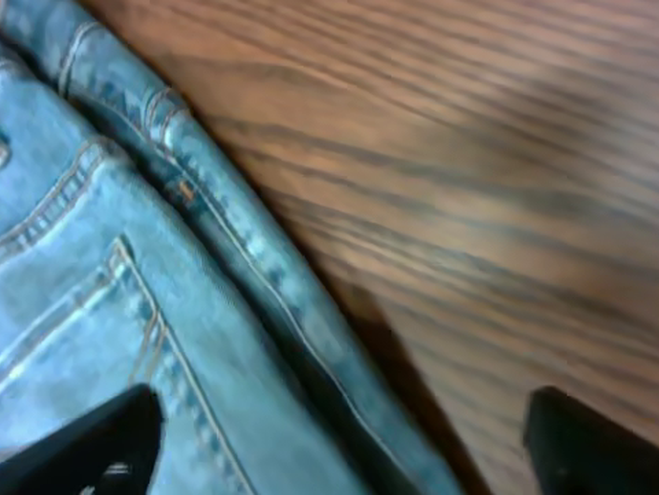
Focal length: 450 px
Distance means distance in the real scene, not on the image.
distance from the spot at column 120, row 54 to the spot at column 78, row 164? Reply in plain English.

The Euclidean distance from the spot at column 120, row 54 to the spot at column 78, row 164 measures 4.3 centimetres.

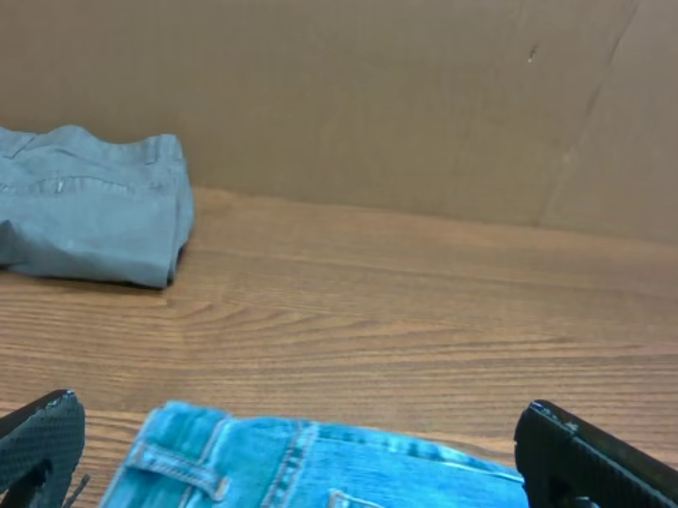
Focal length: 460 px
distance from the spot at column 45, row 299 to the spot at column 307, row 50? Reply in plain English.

The Euclidean distance from the spot at column 45, row 299 to the spot at column 307, row 50 measures 37.2 centimetres.

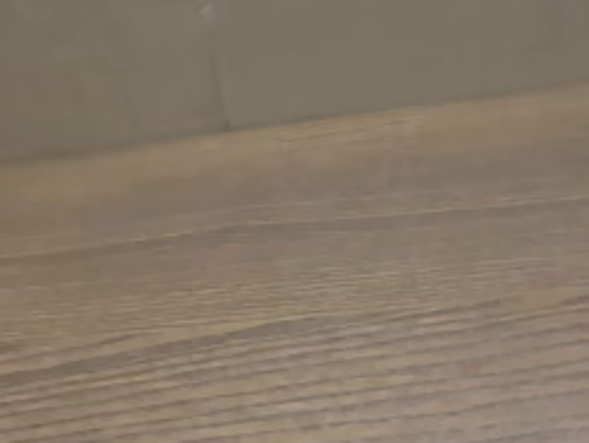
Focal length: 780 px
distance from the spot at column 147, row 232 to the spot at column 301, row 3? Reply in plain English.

The Euclidean distance from the spot at column 147, row 232 to the spot at column 301, row 3 measures 20.8 centimetres.

